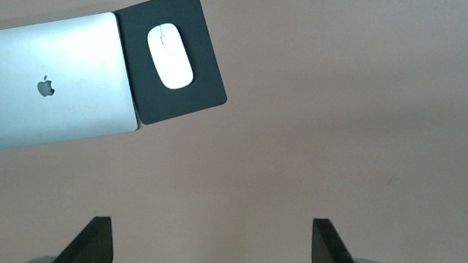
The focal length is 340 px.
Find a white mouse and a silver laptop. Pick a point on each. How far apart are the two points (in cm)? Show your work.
White mouse: pixel (166, 48), depth ≈ 58.1 cm
Silver laptop: pixel (46, 81), depth ≈ 60.0 cm
Offset in the image plane ≈ 22.5 cm
Depth offset = 60.0 - 58.1 = 1.9 cm
Straight-line distance = √(offset in the image plane² + depth offset²) = √(22.5² + 1.9²) = 22.6 cm
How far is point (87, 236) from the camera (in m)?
0.129
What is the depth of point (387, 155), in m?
0.629
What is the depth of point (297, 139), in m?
0.626
